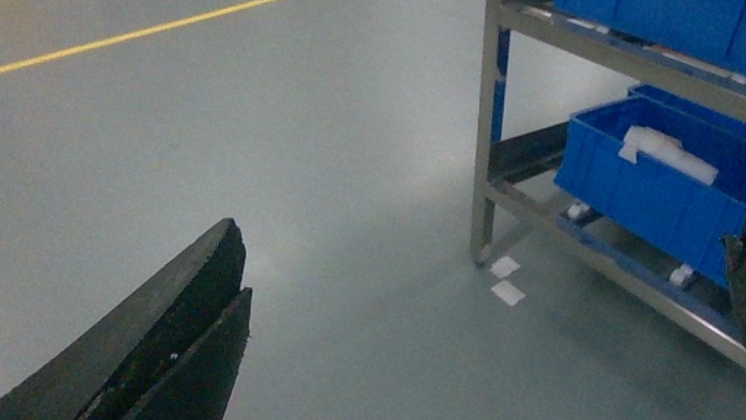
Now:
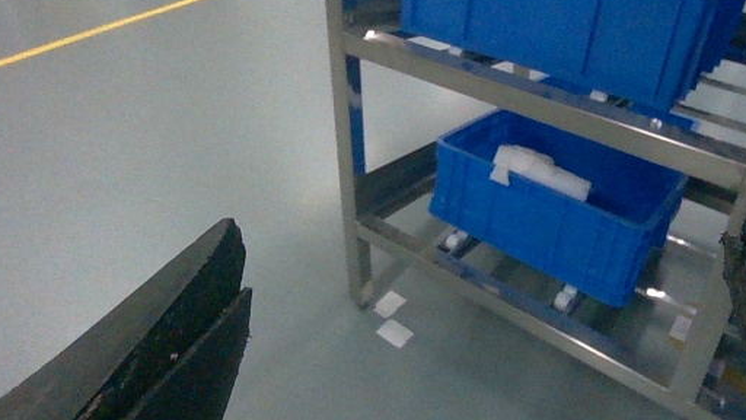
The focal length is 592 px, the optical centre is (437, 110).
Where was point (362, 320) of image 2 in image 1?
[478, 277]
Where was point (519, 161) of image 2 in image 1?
[649, 142]
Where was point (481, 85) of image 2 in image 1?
[625, 59]
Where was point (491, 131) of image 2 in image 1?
[620, 117]
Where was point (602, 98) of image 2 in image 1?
[743, 81]
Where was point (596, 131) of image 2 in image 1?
[734, 110]
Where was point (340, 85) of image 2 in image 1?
[490, 55]
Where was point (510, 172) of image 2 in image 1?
[639, 152]
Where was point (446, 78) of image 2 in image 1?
[593, 52]
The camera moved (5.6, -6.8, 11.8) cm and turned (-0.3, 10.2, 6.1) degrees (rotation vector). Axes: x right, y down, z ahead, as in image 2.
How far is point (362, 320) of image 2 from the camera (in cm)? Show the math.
Match in image 1: (478, 277)
Lens distortion: small
Corrected for the turn = (478, 277) rotated by (0.3, -10.2, -6.1) degrees = (390, 274)
Parallax in y = 274 - 320 = -46 px
Pixels from centre = 274 - 110 = 164 px
Depth = (focal length × move down - pixels from centre × move ahead) / parallax = (592 × (-6.8) - 164 × 11.8) / (-46) = (-4025.6 - 1935.2) / (-46) = -5960.8 / (-46) = 129.6 cm
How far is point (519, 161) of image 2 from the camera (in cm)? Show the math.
Match in image 1: (649, 142)
Lens distortion: small
Corrected for the turn = (649, 142) rotated by (0.3, -10.2, -6.1) degrees = (538, 121)
Parallax in y = 121 - 161 = -40 px
Pixels from centre = 121 - 110 = 11 px
Depth = (focal length × move down - pixels from centre × move ahead) / parallax = (592 × (-6.8) - 11 × 11.8) / (-40) = (-4025.6 - 129.8) / (-40) = -4155.4 / (-40) = 103.9 cm
